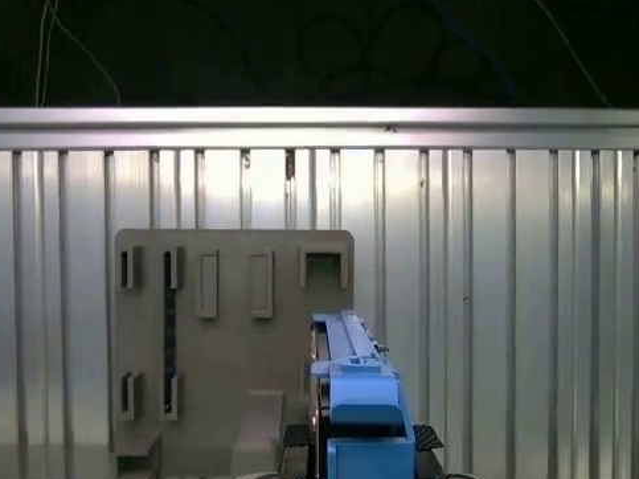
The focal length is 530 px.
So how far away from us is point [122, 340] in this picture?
about 45.7 centimeters
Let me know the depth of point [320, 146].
about 47.0 centimeters
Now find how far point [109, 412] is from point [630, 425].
about 47.7 centimeters
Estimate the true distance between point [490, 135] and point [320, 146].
about 15.3 centimeters
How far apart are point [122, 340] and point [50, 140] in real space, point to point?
about 18.6 centimeters
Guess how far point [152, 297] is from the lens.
about 45.5 centimeters
